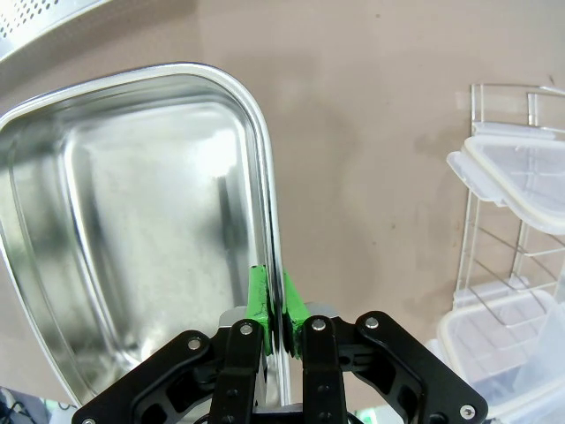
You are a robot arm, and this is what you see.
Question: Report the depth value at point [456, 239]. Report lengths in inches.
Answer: about 12.5 in

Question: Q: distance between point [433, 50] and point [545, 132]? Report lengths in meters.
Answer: about 0.179 m

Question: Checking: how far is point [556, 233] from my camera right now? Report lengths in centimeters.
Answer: about 15.3 cm

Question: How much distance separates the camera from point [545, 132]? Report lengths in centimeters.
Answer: about 28.4 cm

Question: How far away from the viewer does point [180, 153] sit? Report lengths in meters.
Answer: about 0.229 m

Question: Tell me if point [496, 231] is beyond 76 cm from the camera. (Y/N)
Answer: N

